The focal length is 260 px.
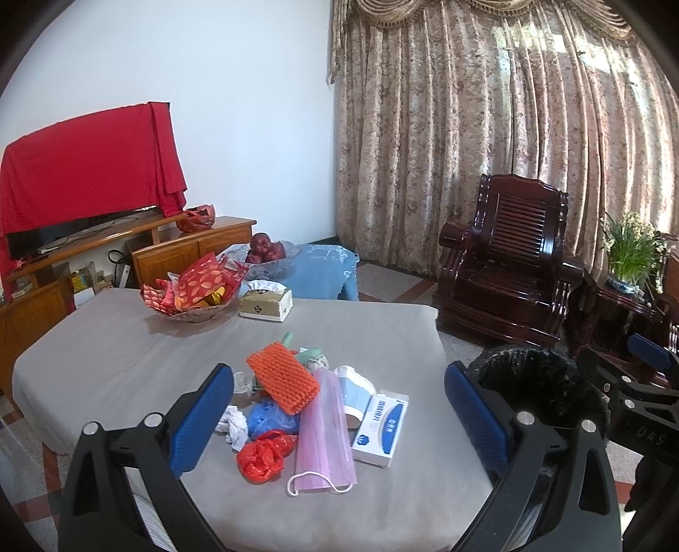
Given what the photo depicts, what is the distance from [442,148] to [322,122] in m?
1.243

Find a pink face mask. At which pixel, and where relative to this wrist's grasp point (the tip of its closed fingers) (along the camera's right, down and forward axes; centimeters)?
[324,437], offset (-1.9, 15.1, 15.9)

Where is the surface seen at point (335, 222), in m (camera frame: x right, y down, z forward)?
(-0.055, -0.748, 2.859)

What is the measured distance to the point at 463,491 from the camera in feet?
0.766

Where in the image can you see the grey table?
[106,361]

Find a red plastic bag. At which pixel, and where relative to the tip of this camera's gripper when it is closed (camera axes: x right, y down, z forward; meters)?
(265, 457), offset (-0.089, 0.167, 0.127)

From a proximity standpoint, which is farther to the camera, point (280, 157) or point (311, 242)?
point (311, 242)

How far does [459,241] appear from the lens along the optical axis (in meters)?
1.236

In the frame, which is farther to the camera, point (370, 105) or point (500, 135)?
point (370, 105)

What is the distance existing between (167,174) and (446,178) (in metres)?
1.958

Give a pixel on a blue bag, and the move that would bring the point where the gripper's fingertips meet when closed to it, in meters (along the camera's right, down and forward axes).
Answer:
(269, 418), offset (-0.096, 0.141, 0.186)

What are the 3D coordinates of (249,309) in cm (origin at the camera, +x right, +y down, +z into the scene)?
(-22.6, 5.0, 62.3)

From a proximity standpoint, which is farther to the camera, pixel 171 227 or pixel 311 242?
pixel 311 242

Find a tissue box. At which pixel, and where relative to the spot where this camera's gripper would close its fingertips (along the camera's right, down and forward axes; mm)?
(267, 302), offset (-175, -2, 478)

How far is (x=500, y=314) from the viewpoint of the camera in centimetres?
116.4

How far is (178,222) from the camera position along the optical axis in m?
1.317

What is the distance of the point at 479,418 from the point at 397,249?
94.13 inches

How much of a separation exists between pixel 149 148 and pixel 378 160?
189.8 cm

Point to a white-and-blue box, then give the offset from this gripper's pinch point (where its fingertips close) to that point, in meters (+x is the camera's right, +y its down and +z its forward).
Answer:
(382, 427), offset (0.058, 0.154, 0.187)

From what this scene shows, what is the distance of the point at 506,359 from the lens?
0.455 metres

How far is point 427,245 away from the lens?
215.4 centimetres

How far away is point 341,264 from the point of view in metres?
1.162

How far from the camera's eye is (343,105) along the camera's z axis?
220.5 cm
